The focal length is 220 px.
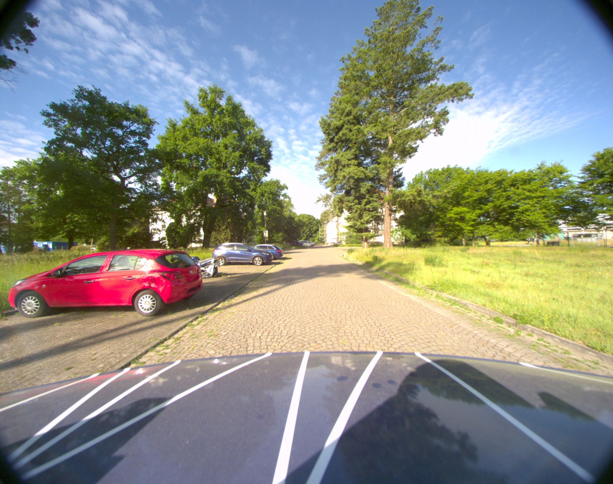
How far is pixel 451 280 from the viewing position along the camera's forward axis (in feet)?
25.9

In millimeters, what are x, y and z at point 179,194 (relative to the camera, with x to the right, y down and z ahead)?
(-14680, -5735, 24699)

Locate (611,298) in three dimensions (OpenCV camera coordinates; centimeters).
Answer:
(770, 136, 545)

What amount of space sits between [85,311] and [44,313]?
92 cm

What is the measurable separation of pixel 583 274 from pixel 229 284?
1377 cm

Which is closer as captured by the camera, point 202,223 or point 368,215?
point 368,215

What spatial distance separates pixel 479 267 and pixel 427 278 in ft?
16.2

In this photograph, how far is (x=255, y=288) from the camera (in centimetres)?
826

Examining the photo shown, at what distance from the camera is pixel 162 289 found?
473 centimetres

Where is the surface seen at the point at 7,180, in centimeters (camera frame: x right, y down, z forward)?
(-4366, -926, 3130)

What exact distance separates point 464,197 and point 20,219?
66.4m

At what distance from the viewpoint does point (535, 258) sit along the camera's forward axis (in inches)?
569

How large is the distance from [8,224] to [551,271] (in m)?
58.5

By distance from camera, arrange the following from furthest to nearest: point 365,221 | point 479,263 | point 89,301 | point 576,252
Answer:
1. point 365,221
2. point 576,252
3. point 479,263
4. point 89,301

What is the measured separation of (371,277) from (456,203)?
29797 millimetres

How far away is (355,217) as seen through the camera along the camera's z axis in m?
26.5

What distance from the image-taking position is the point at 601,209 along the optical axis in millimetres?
18036

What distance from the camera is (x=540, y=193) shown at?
79.0ft

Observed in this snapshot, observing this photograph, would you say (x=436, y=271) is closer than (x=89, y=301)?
No

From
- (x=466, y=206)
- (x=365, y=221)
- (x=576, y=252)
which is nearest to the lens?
(x=576, y=252)

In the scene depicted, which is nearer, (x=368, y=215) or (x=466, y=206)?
(x=368, y=215)

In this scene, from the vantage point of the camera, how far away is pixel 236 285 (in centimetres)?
876

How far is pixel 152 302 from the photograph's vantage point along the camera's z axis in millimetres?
4693
